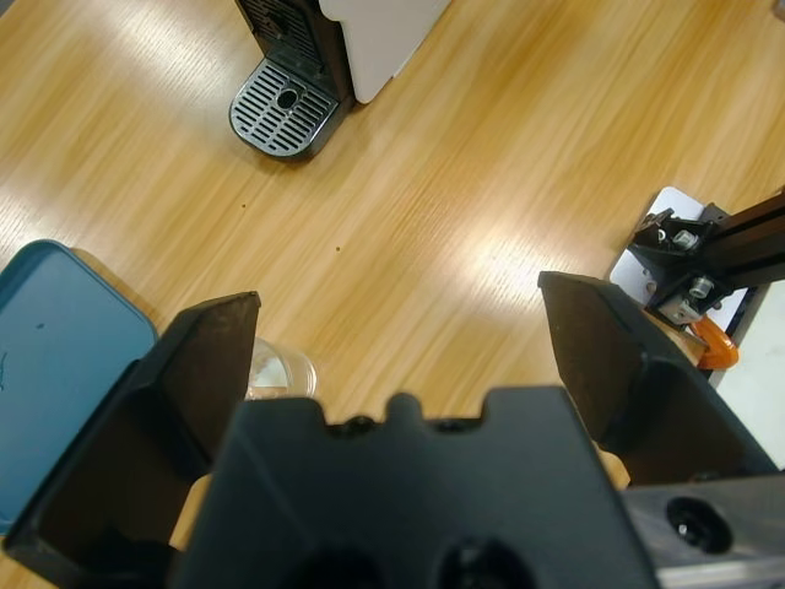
Q: I'm curious how wide the drip tray is.
A: 8.6 cm.
